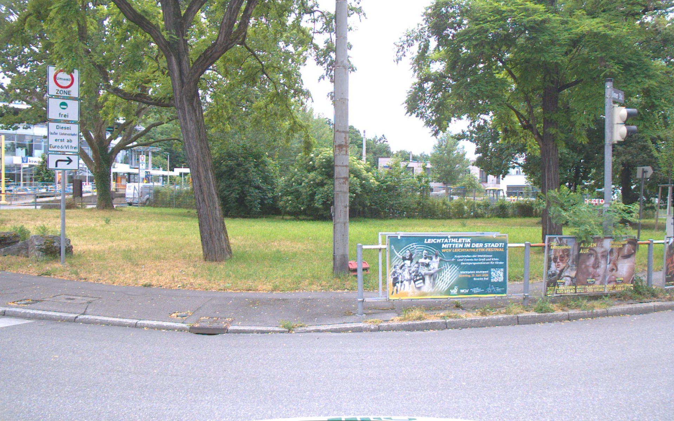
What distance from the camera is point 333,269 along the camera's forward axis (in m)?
11.0

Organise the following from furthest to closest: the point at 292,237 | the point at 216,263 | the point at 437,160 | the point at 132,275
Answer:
the point at 437,160 → the point at 292,237 → the point at 216,263 → the point at 132,275

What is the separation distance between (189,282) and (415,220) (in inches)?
896

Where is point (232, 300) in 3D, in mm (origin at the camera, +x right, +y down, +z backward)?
(-1804, 1468, -9343)

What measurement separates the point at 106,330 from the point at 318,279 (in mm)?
3987

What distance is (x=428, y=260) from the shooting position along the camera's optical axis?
27.2 ft

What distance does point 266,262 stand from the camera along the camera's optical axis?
41.3 feet

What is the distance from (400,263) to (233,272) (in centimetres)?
423

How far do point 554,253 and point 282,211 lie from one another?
2895cm

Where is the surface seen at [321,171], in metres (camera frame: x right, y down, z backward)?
(-1.08, -1.74, -29.23)

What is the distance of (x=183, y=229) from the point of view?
20597 mm

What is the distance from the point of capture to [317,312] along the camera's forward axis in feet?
27.6

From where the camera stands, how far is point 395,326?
7.71 m

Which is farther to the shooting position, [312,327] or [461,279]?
[461,279]

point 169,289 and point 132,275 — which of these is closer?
point 169,289

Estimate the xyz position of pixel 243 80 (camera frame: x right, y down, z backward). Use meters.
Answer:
(-2.83, -3.46, -16.22)

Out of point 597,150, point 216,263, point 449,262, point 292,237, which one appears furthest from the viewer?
point 597,150

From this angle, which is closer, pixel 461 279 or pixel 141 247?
pixel 461 279

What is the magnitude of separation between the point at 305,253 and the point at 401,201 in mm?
19213

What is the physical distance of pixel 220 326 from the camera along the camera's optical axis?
7.94 meters

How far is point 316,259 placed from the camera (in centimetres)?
1328

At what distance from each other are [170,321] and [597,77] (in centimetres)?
1143

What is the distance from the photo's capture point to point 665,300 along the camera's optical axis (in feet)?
30.2
